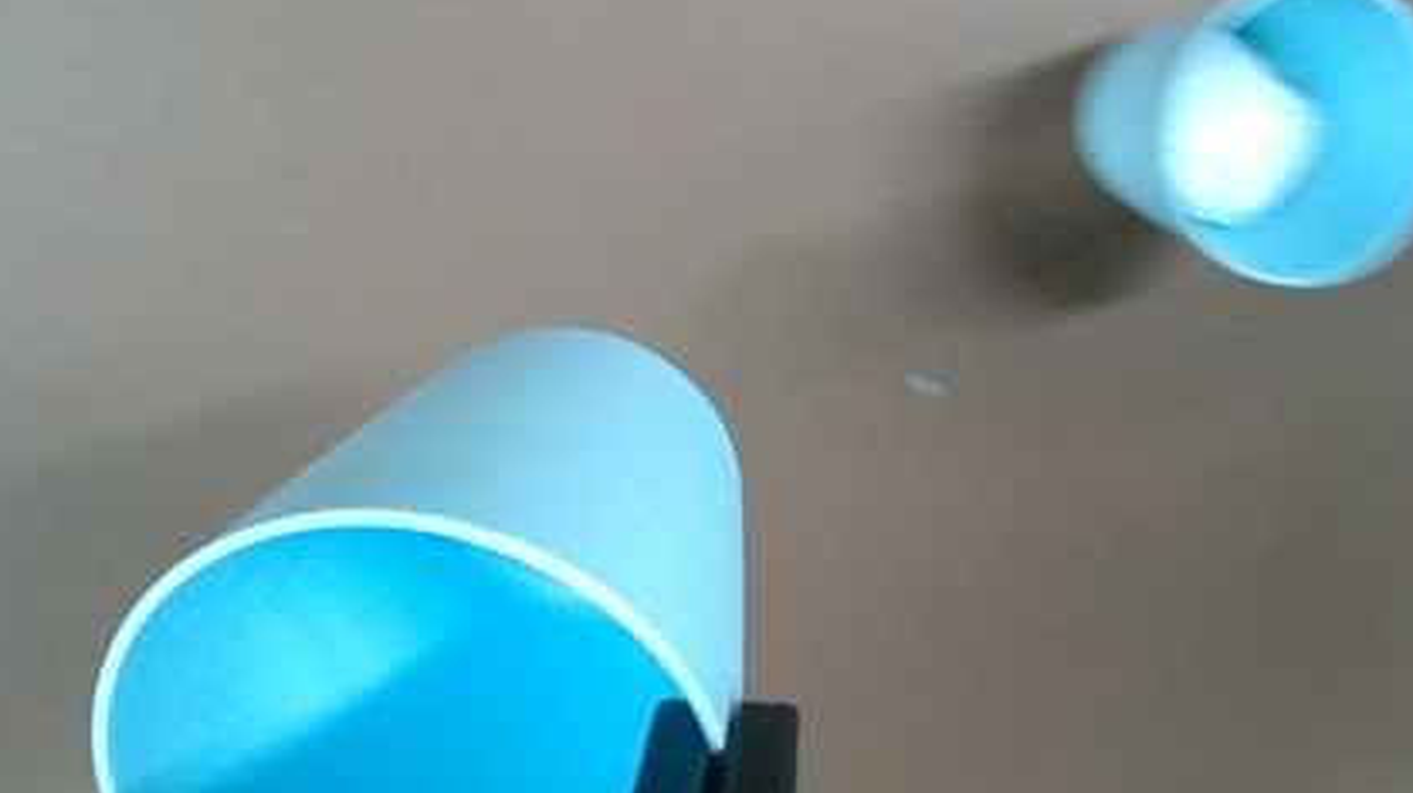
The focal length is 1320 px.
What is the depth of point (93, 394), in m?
0.364
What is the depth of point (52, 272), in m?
0.356
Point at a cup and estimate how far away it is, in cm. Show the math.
Pixel: (1275, 127)
Opposite edges: (1224, 6), (1337, 282)
Span in pixels = √((1337 - 1224)² + (282 - 6)²) = 298 px
Real span ≈ 8.6 cm
Distance = focal length × real span / span in pixels = 1320 × 8.6 / 298 = 38.1 cm
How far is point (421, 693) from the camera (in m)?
0.207
